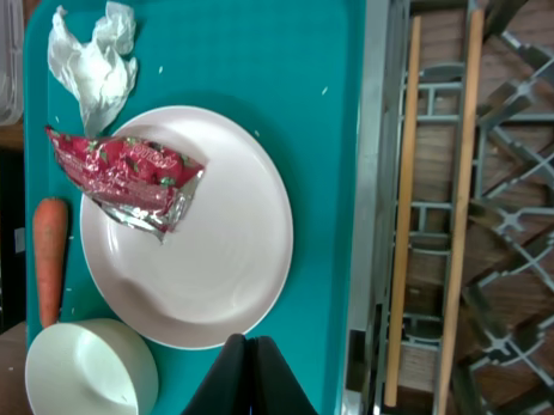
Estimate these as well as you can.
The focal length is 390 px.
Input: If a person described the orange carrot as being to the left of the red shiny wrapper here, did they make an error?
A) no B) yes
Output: A)
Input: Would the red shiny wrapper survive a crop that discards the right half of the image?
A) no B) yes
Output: B)
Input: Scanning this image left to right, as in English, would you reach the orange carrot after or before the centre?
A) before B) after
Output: A)
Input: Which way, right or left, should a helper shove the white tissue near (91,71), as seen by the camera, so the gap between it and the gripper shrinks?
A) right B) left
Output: A)
